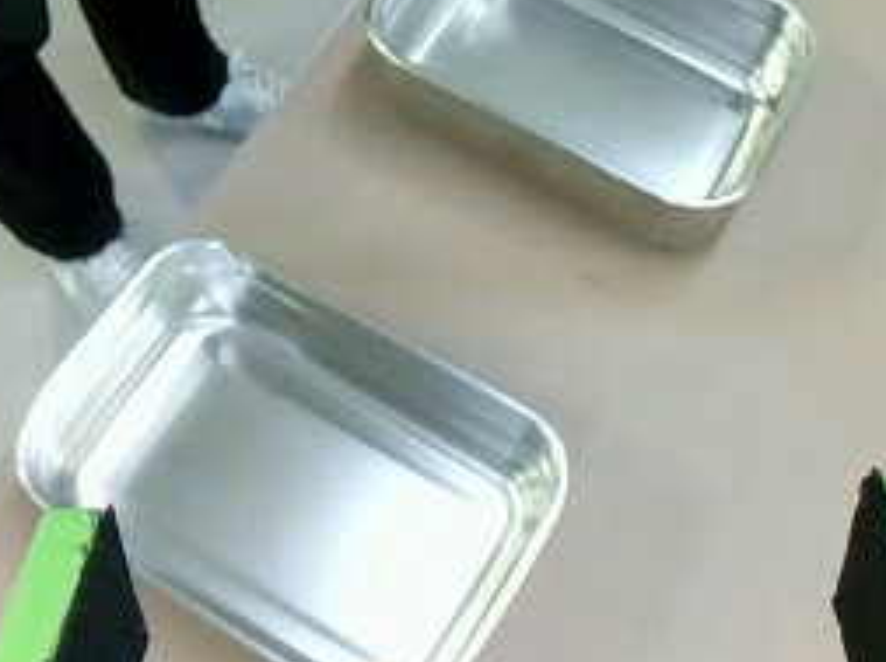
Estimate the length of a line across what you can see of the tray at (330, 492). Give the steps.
Actual size ≈ 13.0 cm
Edges: (203, 617), (374, 332)
Size in the image = √((374 − 203)² + (617 − 332)²) = 332 px
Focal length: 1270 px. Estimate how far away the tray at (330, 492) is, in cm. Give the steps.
Distance from the camera = focal length × actual size / size in the image = 1270 × 13.0 / 332 = 49.7 cm
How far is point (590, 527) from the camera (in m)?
0.497
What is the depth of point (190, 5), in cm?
142.8
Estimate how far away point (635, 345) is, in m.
0.538
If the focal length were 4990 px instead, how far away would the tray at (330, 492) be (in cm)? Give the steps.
Distance from the camera = focal length × actual size / size in the image = 4990 × 13.0 / 332 = 195.4 cm
